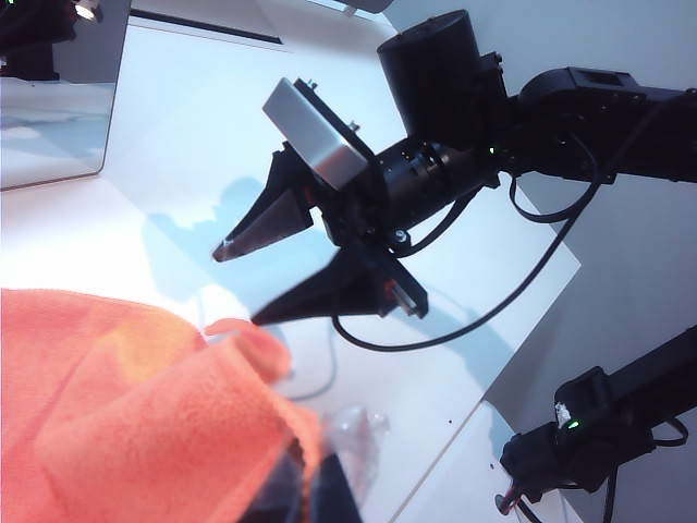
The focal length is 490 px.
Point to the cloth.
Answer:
(132,414)

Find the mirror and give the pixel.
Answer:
(54, 109)

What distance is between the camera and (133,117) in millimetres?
464

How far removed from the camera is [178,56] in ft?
1.851

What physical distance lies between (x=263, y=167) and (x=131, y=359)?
0.297m

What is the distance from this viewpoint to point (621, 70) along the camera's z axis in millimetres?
943

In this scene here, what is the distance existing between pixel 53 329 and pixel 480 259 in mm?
607

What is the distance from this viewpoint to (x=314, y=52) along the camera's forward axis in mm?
810

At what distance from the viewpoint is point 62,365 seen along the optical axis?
0.283 m

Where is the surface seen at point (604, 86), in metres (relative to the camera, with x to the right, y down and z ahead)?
(0.147, -0.105, 0.295)

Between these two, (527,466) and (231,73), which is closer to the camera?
(527,466)

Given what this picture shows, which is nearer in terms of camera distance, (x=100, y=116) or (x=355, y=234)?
(x=355, y=234)

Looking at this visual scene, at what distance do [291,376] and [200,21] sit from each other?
1.588 ft

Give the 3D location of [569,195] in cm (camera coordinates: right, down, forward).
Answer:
(44.9, -14.3, 105.7)

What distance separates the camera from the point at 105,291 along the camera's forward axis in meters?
0.348

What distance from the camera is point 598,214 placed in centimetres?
107.2

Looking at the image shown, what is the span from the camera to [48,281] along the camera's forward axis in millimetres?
327

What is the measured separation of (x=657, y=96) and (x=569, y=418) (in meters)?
0.304

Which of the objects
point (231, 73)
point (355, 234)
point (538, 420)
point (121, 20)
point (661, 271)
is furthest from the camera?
point (538, 420)
